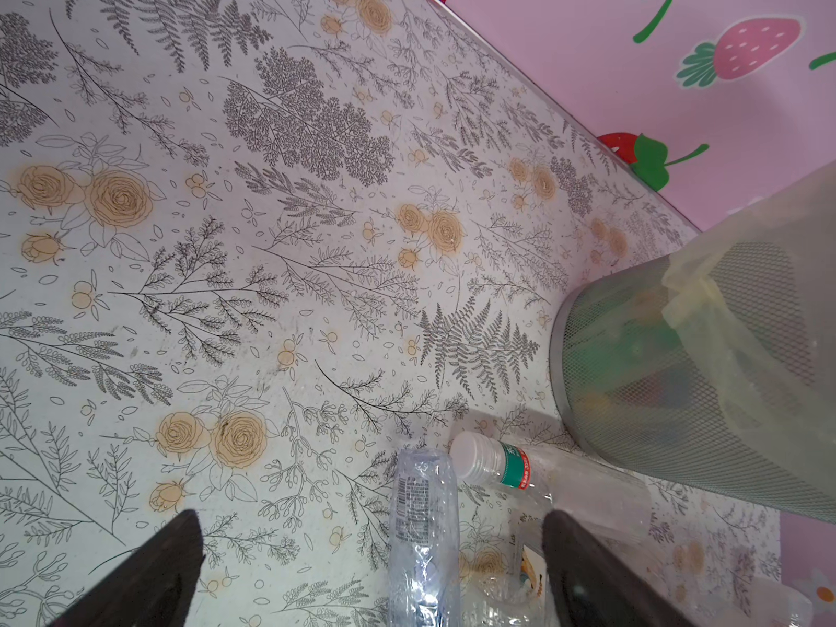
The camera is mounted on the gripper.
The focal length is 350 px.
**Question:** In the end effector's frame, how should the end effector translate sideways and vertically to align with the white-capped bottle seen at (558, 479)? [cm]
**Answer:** The gripper should go 15.8 cm right and 16.3 cm down.

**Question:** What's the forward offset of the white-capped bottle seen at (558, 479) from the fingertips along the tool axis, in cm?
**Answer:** It's 15.4 cm.

